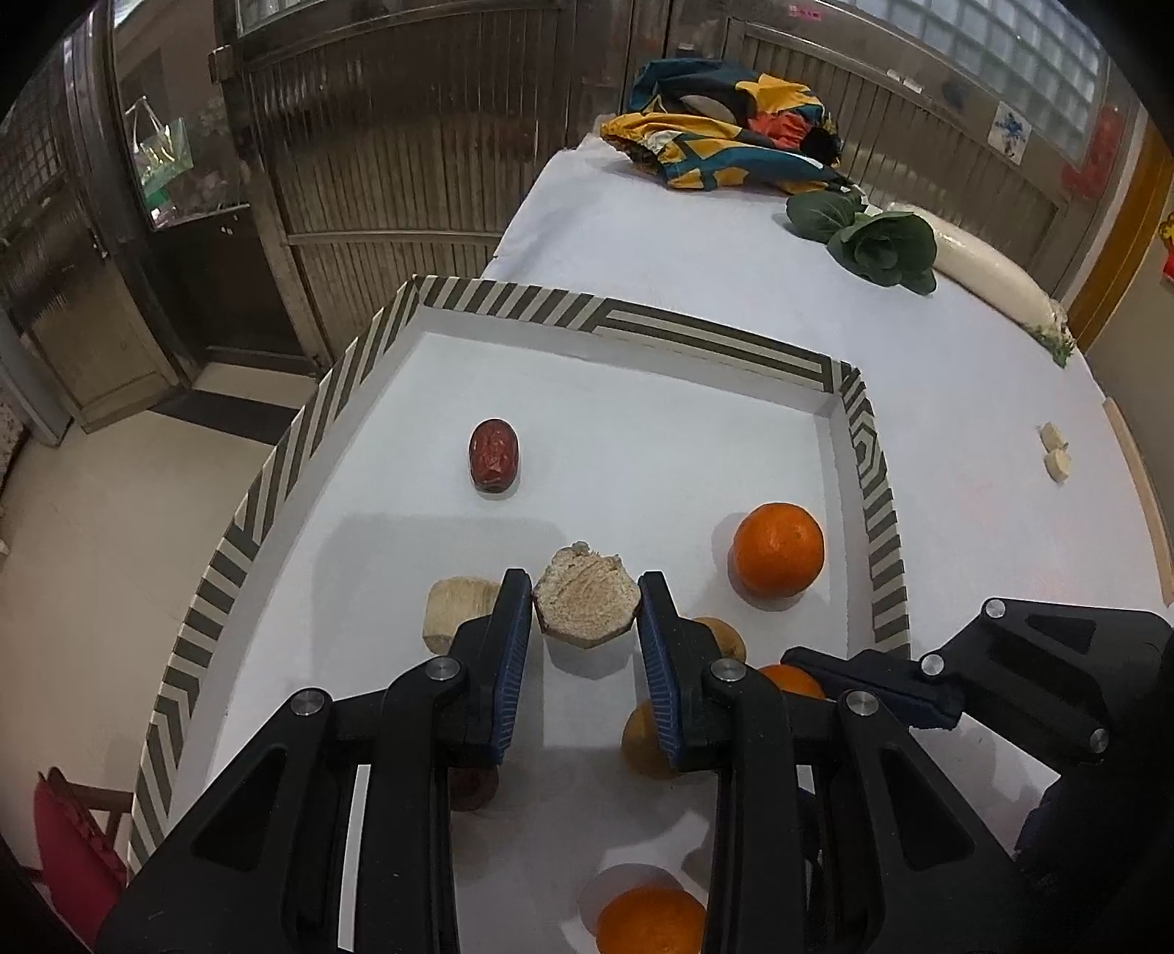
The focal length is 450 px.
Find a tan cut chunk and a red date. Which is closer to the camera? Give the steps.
Tan cut chunk: pixel (585, 604), depth ~ 11.3 cm
Red date: pixel (494, 456), depth ~ 16.7 cm
Depths: 11.3 < 16.7
Closer to the camera: tan cut chunk
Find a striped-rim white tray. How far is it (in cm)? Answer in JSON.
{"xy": [877, 514], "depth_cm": 14.8}
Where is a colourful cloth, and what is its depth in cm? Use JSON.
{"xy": [727, 140], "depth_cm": 34.3}
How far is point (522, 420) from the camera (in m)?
0.195
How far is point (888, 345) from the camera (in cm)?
26.1
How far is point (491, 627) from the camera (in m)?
0.094
